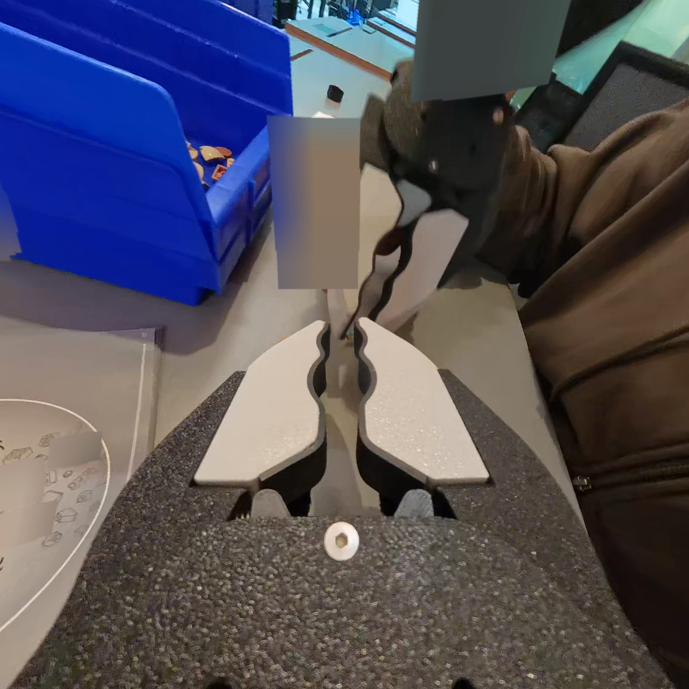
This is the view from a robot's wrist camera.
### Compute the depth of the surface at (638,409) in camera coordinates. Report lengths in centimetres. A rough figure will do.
19 centimetres.

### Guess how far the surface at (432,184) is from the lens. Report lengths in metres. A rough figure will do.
0.16 metres.

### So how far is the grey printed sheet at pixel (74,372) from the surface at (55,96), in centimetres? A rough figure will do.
12 centimetres.

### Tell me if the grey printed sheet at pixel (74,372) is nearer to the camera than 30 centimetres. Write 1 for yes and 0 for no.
1

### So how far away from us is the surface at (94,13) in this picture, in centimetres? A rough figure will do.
23 centimetres.

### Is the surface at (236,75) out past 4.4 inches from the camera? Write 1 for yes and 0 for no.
1

